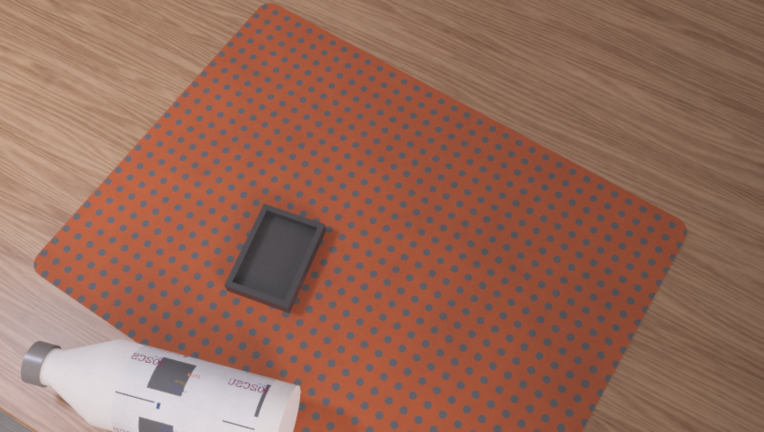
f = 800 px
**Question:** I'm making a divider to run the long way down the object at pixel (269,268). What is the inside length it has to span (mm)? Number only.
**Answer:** 64

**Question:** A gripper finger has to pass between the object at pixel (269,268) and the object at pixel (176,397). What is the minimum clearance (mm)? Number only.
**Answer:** 59

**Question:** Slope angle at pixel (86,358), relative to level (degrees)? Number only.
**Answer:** 31

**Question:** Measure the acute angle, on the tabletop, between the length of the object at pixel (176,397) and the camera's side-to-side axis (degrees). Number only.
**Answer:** 15

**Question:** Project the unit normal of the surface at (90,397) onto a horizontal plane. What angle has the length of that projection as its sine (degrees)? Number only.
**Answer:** 32

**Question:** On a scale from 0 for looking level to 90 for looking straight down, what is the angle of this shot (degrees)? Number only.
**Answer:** 65

